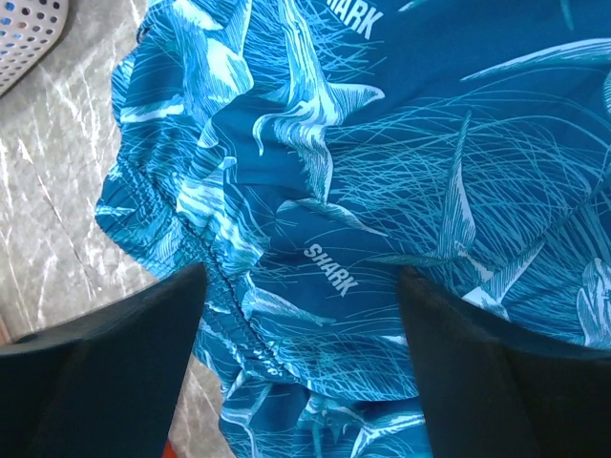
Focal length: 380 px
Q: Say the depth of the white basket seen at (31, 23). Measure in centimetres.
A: 29.3
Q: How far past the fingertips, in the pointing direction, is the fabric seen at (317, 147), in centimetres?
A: 3.0
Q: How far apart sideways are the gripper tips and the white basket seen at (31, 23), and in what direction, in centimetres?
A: left by 21.9
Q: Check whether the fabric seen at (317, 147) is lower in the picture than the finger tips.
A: no
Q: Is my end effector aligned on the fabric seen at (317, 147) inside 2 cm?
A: no
